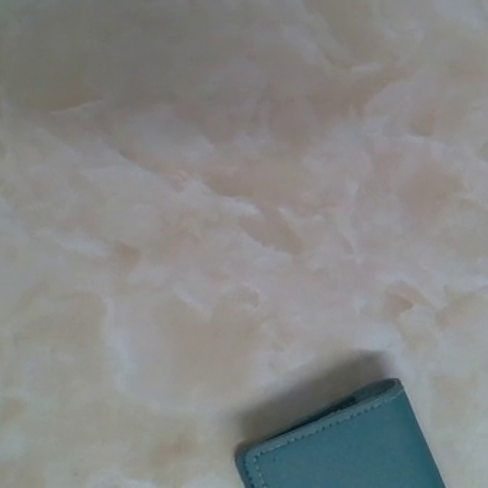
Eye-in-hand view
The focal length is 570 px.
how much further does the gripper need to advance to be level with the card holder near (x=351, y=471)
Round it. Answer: 8 centimetres
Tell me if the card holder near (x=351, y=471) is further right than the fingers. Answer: yep
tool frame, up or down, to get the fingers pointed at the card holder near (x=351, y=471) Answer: down
